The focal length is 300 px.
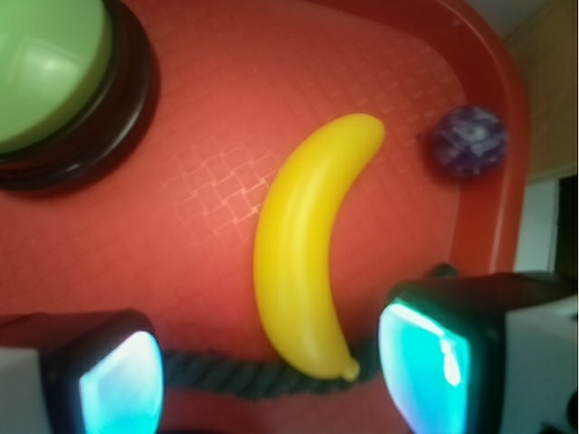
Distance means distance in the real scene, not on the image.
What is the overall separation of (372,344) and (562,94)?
0.115m

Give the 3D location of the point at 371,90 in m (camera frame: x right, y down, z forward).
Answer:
(0.040, -0.054, 0.122)

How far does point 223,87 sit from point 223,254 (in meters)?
0.066

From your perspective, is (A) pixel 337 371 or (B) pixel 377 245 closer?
(A) pixel 337 371

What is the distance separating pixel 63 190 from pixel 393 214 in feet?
0.418

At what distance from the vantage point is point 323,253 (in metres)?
0.095

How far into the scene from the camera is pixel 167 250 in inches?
4.31

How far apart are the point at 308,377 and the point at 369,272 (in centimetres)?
4.4

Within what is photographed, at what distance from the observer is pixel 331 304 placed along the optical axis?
0.095 meters

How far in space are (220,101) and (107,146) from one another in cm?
4.5

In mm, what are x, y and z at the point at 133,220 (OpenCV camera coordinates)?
(-53, 0, 110)

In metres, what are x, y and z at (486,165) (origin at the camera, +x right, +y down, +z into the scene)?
(0.075, -0.020, 0.101)

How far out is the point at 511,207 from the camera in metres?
0.107

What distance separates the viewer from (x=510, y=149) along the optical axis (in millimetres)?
108

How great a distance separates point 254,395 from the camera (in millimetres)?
100

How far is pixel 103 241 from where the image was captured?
4.24 inches

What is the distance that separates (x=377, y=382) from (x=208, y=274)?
75 mm

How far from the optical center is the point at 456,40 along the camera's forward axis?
119mm

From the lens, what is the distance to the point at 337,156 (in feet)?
0.321

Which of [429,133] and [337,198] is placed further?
[429,133]
